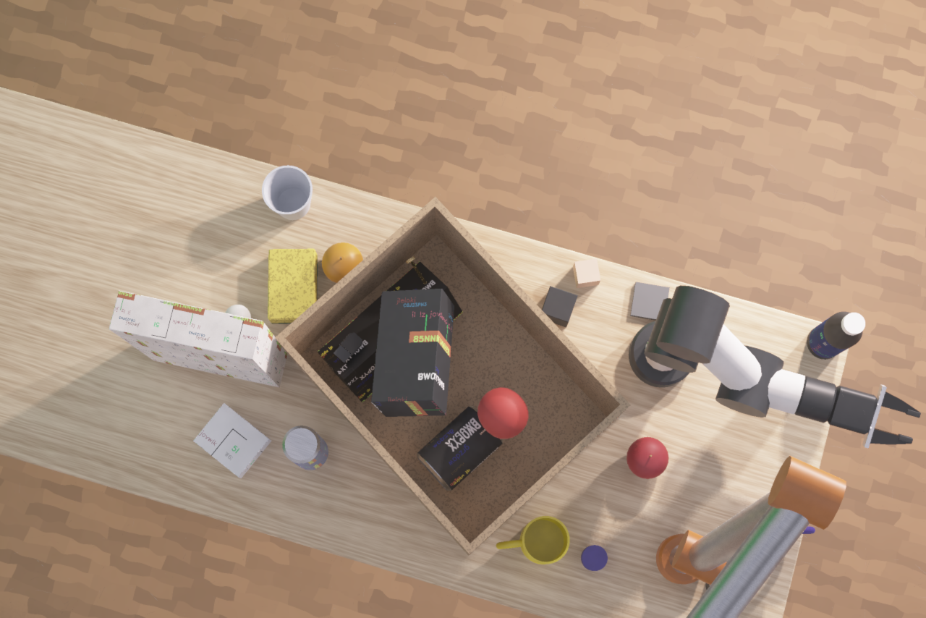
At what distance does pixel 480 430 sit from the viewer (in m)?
2.02

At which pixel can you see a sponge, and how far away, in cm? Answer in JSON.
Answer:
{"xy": [291, 283], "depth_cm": 209.6}

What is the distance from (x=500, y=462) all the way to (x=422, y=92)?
1.26m

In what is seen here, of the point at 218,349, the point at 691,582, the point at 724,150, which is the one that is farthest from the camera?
the point at 724,150

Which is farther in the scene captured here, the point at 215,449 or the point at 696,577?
the point at 215,449

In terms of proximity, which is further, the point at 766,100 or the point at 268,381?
the point at 766,100

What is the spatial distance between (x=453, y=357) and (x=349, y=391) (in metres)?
0.16

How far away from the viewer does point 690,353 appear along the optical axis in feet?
5.98

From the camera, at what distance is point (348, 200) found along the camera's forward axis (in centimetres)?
215.7

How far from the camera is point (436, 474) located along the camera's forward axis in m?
2.01

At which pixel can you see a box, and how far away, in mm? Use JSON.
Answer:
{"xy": [413, 353], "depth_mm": 1931}

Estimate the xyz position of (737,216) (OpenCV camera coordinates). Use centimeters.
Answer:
(59.9, -20.3, 306.4)

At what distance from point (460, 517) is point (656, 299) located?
44.1cm

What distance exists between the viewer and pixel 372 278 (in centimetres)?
205.7

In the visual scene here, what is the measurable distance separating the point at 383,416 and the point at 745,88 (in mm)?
1424

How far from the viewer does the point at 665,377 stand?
2073 millimetres

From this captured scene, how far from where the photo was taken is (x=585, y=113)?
3.11 meters

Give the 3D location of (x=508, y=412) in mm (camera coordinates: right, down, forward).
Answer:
(63, 144, 1957)

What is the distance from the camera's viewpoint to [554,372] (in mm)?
2106
